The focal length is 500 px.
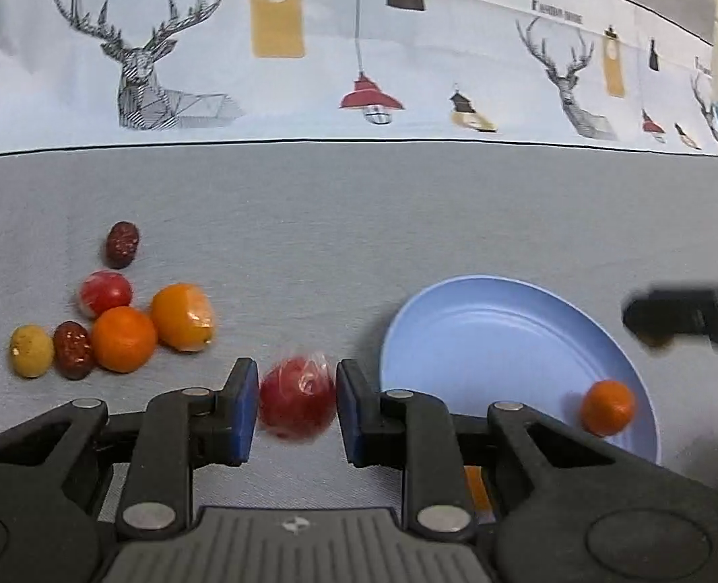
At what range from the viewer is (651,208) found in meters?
0.586

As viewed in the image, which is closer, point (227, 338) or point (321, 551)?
point (321, 551)

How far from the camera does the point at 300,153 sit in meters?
0.457

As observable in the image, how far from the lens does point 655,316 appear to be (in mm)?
171

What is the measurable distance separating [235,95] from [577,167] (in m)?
0.438

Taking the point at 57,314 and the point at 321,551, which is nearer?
the point at 321,551

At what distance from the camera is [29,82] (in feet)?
1.301

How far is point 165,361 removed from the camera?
26.9cm

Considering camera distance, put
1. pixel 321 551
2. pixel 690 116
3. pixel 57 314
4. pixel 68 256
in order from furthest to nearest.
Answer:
1. pixel 690 116
2. pixel 68 256
3. pixel 57 314
4. pixel 321 551

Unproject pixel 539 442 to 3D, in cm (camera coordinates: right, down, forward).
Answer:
(3.6, 3.0, 9.1)

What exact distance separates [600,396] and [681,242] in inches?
14.81

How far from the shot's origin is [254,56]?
0.495 metres

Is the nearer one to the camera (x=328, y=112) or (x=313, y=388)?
(x=313, y=388)

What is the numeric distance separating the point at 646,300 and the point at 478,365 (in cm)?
15.8

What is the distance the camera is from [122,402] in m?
0.241

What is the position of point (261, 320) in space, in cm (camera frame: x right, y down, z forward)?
(-6.1, 1.8, 31.1)

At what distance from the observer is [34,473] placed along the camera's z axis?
6.2 cm

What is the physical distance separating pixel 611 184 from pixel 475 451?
24.38 inches

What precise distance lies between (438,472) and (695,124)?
1.229 metres

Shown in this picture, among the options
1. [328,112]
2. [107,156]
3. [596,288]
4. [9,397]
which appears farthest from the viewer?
[328,112]

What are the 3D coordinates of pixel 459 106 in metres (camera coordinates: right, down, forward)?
(0.134, -0.234, 0.606)

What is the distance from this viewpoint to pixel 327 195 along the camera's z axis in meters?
0.422

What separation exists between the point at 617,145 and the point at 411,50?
39.4cm
